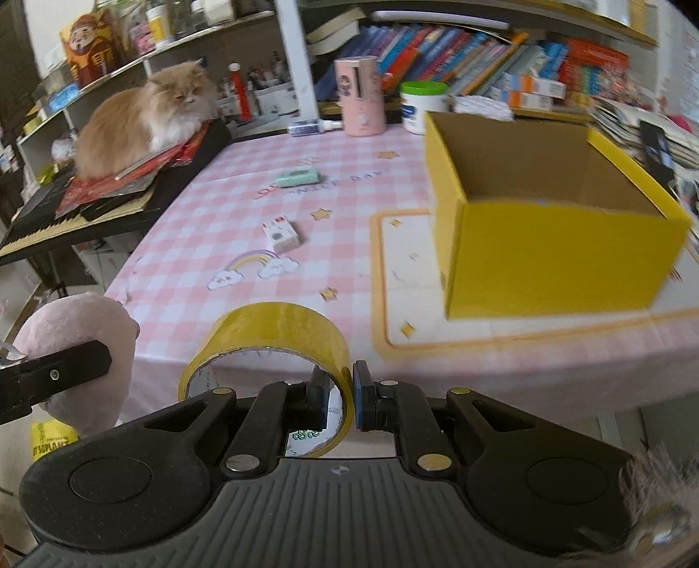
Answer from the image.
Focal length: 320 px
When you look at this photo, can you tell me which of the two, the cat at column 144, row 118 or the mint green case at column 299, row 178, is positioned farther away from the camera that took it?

The cat, by depth.

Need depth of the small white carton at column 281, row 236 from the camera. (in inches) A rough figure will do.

15 inches from the camera.

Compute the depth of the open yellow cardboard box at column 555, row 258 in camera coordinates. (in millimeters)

205 millimeters or so.

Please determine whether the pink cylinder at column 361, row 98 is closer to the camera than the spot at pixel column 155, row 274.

no

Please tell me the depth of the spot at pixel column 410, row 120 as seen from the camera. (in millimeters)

568 millimeters or so.

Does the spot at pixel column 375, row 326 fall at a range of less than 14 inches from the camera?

yes

